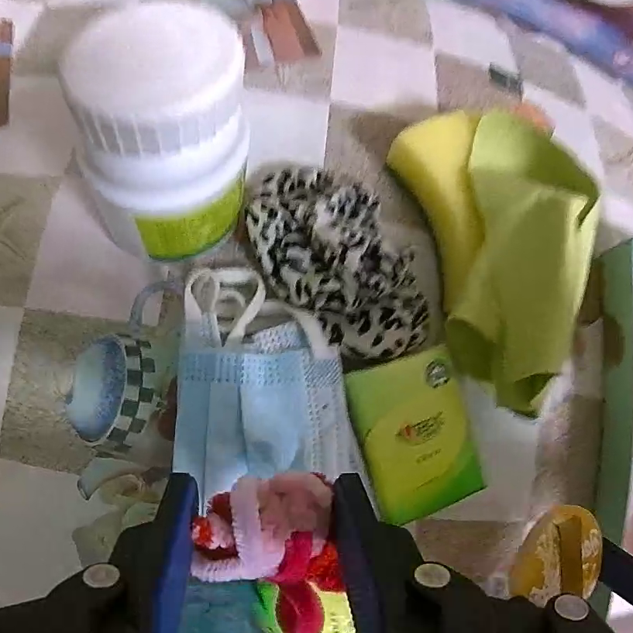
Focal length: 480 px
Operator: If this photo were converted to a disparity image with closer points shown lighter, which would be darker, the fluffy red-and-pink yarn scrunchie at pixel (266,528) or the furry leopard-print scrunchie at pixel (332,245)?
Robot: the furry leopard-print scrunchie
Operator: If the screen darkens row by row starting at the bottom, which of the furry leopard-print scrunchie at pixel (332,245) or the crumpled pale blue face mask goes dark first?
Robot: the crumpled pale blue face mask
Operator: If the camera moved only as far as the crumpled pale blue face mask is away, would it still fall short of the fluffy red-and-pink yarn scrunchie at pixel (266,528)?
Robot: no
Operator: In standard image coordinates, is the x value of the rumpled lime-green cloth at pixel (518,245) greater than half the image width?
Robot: yes
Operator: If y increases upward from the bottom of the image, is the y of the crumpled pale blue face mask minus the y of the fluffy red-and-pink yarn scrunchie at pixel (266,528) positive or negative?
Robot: positive
